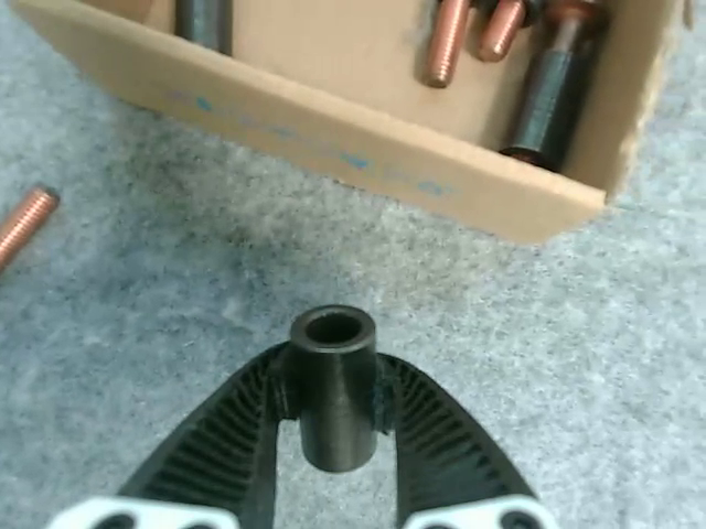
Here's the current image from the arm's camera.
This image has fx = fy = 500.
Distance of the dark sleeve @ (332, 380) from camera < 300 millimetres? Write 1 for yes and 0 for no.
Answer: 1
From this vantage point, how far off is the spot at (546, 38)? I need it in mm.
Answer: Somewhere near 163 millimetres.
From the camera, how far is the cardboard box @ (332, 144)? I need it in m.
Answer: I'd say 0.133 metres.
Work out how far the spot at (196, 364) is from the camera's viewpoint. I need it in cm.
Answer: I'd say 15.8 centimetres.
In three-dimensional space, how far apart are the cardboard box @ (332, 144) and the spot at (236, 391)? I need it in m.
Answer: Just about 0.068 metres.
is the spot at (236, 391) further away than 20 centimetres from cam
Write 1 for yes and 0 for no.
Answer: 0
